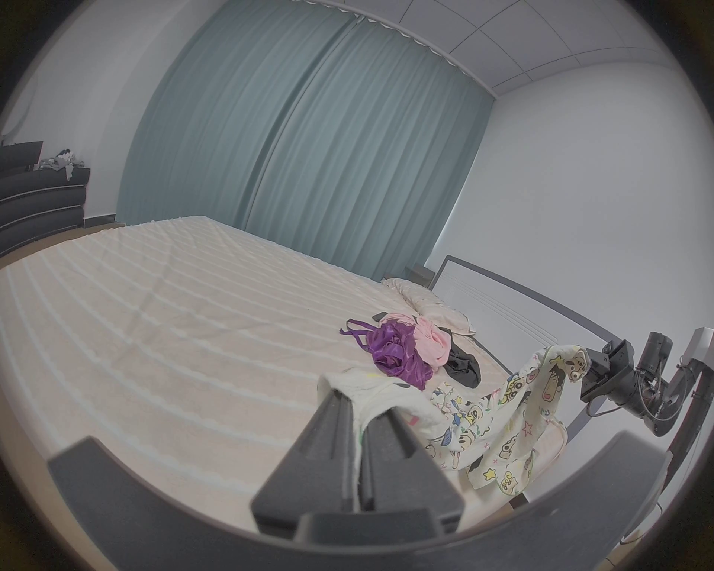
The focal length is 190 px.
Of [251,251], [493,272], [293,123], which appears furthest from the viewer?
[293,123]

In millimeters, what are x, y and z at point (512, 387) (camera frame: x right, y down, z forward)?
(202, 132, 187)

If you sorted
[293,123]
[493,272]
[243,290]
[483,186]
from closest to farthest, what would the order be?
[243,290] → [493,272] → [293,123] → [483,186]

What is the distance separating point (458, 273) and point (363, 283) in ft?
2.58

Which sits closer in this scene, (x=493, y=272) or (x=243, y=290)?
(x=243, y=290)

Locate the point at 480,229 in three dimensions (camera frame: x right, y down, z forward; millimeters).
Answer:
(1002, -443, 1352)

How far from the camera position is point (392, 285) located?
1505 millimetres

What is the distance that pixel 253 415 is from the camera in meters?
0.24

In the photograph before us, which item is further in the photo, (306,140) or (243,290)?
(306,140)

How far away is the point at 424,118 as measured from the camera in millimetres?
1388

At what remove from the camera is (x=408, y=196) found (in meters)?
1.64

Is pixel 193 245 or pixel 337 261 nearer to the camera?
pixel 193 245

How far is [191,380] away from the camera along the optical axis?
233mm

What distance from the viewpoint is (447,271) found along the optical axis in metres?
1.55

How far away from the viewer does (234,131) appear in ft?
3.79

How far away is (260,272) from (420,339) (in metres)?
0.67

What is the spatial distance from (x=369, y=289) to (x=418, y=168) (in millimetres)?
1252

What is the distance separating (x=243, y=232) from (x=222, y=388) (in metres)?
1.22

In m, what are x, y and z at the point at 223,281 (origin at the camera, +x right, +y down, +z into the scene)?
(-0.433, -0.010, 0.554)

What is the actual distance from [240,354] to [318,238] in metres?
1.39

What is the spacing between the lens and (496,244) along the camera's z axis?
3.851 feet

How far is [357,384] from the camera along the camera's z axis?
0.08m

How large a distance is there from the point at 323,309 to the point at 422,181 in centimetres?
159.4
